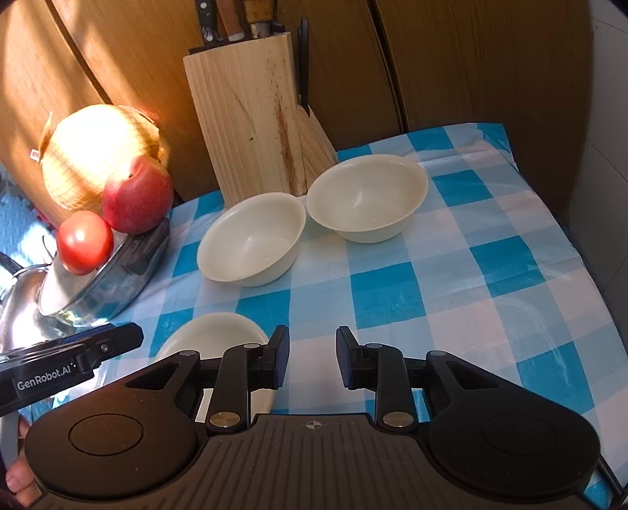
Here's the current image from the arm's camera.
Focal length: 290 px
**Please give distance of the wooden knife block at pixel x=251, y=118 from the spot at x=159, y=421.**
~30.5 cm

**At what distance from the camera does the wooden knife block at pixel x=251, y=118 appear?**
~28.5 cm

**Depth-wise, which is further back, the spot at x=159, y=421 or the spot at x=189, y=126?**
The spot at x=189, y=126

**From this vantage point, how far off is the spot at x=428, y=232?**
~26.3 cm

